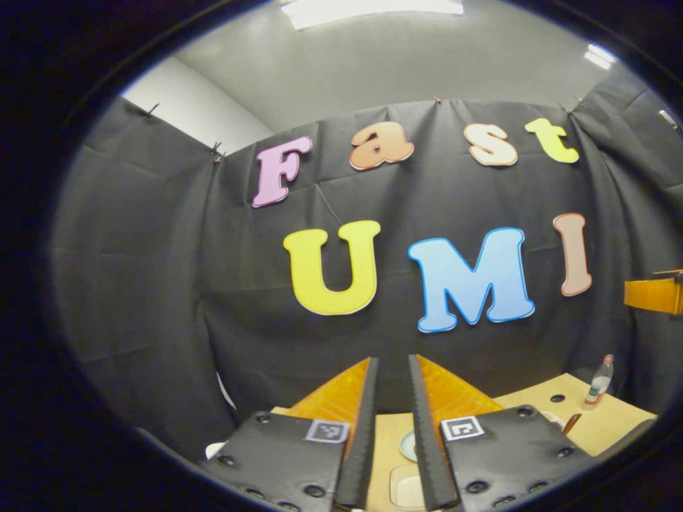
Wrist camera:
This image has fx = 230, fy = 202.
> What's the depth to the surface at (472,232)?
591mm
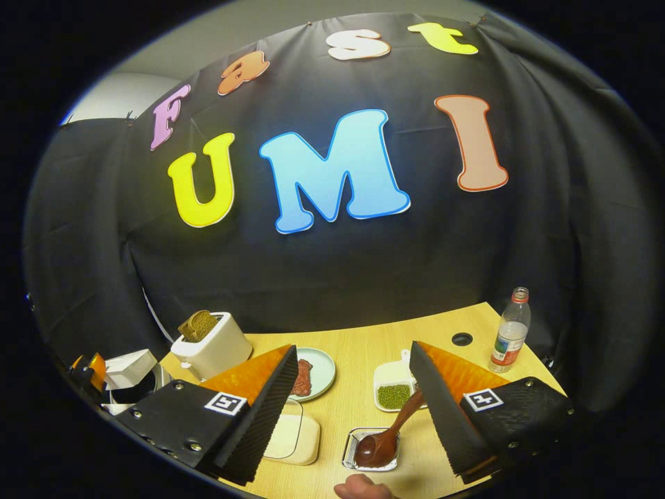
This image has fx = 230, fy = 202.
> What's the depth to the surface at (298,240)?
529mm
